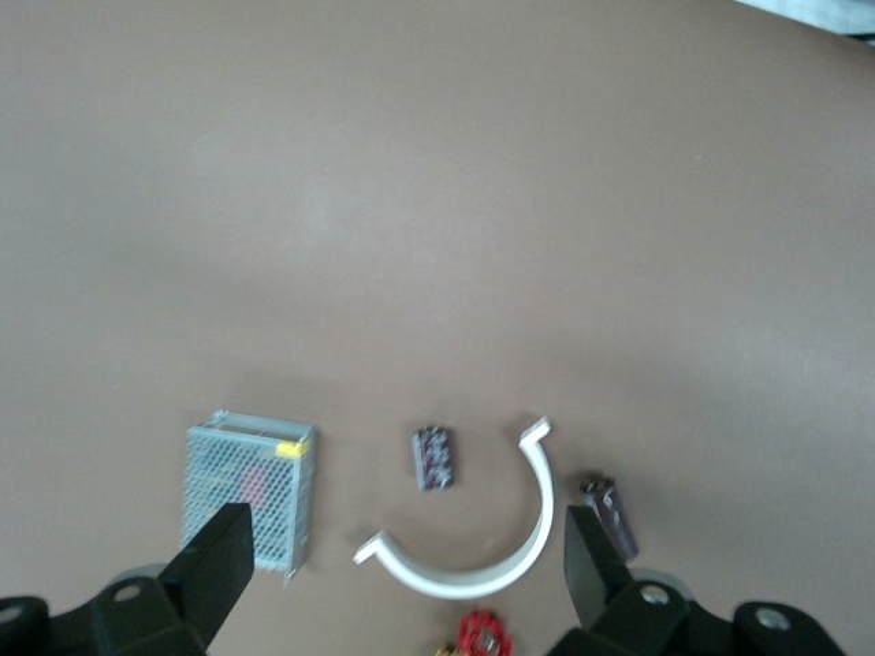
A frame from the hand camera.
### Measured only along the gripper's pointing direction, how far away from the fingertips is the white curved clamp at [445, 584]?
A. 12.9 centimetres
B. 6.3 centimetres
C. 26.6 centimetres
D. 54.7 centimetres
C

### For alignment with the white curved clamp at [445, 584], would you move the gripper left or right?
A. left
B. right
B

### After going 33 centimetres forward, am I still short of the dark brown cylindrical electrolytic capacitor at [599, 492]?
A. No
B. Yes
A

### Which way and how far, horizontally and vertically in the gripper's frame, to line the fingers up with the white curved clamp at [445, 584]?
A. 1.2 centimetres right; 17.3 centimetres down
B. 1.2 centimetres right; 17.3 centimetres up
A

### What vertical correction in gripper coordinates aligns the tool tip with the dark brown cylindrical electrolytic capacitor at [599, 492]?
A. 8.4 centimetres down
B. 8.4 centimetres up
A

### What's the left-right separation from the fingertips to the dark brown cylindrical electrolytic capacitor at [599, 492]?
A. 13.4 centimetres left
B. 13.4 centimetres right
B

